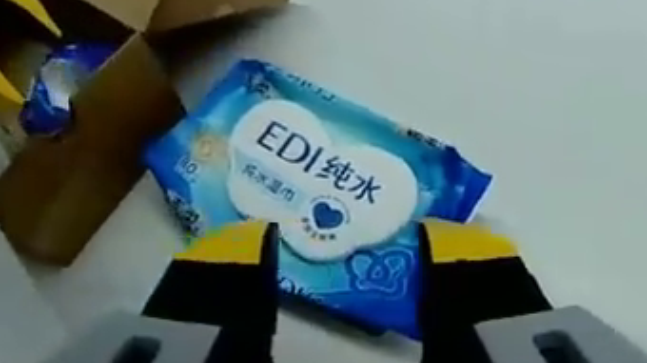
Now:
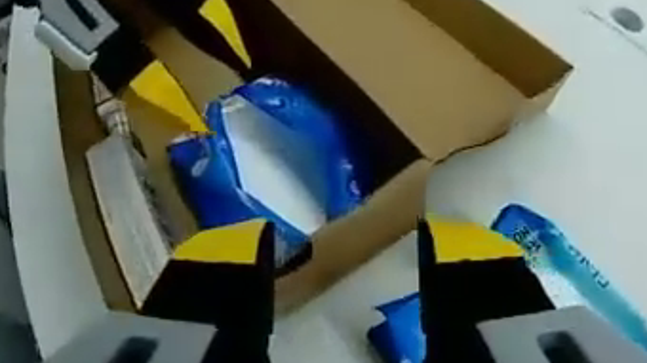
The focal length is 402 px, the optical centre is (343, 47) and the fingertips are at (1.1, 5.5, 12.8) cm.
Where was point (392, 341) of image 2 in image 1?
[160, 176]
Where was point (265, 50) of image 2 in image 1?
[77, 30]
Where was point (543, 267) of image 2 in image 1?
[275, 97]
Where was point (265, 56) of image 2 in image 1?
[77, 32]
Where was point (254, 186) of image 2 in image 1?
[59, 104]
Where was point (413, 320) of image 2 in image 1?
[170, 156]
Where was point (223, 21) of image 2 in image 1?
[28, 2]
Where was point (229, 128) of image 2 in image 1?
[45, 79]
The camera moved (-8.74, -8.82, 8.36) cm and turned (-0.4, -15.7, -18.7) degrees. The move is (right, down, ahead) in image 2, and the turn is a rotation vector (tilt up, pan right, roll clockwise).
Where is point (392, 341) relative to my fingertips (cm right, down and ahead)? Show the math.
Match in image 1: (160, 176)
Lens distortion: too large to triangulate
Depth ~ 14.3 cm
Right of the camera ~ 2.2 cm
Down from the camera ~ 13.1 cm
From the fingertips = (right, down, depth) - fingertips = (2.2, 13.1, 14.3) - (1.1, 5.5, 12.8) = (1.1, 7.6, 1.5) cm
Between the fingers? no
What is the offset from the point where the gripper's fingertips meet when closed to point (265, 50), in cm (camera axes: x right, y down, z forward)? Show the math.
Match in image 1: (77, 30)
Lens distortion: too large to triangulate
Depth ~ 28.5 cm
Right of the camera = (x - centre x) * depth / focal length = (265 - 343) * 28.5 / 402 = -5.5 cm
Down from the camera = (y - centre y) * depth / focal length = (50 - 47) * 28.5 / 402 = 0.2 cm
From the fingertips = (right, down, depth) - fingertips = (-5.5, 0.2, 28.5) - (1.1, 5.5, 12.8) = (-6.6, -5.3, 15.7) cm
Between the fingers? no
